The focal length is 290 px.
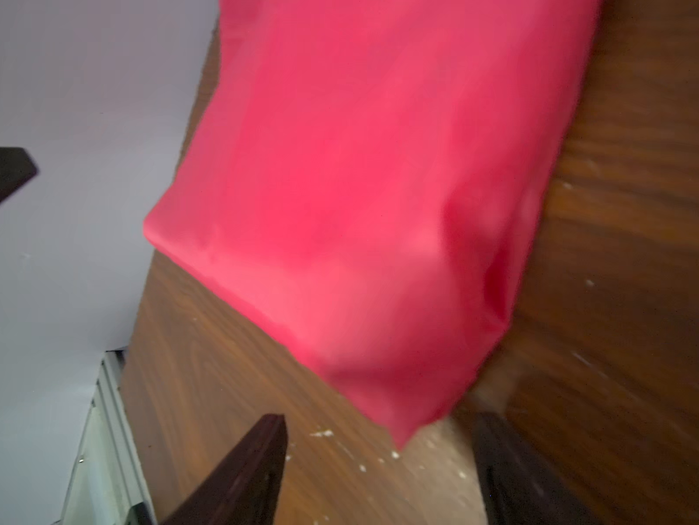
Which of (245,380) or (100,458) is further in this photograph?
(100,458)

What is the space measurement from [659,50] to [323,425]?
0.196 metres

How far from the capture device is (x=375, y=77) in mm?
109

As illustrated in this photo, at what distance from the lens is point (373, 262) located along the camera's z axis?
0.101 meters

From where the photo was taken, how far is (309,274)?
114mm

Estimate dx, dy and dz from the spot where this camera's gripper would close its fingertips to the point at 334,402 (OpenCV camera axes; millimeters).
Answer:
(-11, 18, 61)

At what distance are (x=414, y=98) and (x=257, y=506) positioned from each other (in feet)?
0.408

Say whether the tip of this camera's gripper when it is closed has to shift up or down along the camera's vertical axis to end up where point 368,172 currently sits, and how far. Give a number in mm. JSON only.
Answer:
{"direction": "up", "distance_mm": 81}

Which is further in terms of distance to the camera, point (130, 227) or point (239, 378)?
point (130, 227)

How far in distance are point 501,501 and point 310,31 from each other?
178 mm

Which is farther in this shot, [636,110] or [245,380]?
[245,380]

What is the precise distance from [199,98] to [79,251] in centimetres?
21.2

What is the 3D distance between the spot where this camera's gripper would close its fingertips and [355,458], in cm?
6.2

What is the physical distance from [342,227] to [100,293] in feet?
1.334

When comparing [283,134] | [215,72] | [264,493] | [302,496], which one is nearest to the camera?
[264,493]

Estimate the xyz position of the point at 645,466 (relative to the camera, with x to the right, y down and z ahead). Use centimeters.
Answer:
(8.6, 5.5, 8.2)

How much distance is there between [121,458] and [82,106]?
0.348 metres

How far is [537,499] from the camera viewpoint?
2.28 inches

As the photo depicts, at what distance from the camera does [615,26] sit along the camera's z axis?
99 millimetres

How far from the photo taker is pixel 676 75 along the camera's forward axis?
0.087m

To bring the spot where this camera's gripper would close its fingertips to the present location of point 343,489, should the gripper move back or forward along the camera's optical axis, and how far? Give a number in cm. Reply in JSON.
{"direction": "forward", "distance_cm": 5.1}

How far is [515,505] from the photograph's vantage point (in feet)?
0.233

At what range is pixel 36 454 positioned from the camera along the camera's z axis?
1.317ft

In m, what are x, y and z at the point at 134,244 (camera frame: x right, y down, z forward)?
(-0.265, -0.020, 0.371)

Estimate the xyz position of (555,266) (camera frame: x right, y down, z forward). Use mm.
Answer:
(73, 1, 102)

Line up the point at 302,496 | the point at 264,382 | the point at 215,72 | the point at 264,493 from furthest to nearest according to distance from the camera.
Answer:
the point at 215,72, the point at 264,382, the point at 302,496, the point at 264,493

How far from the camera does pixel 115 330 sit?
40.3cm
